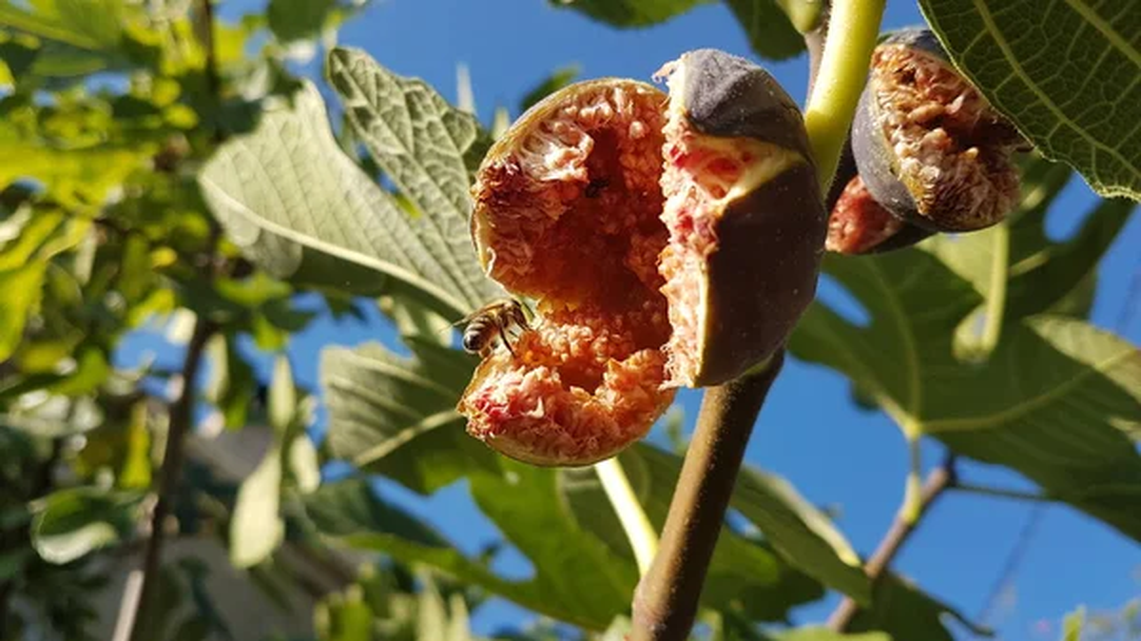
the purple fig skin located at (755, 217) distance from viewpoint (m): 0.236
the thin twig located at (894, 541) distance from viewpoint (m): 0.408
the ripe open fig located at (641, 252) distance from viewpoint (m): 0.267
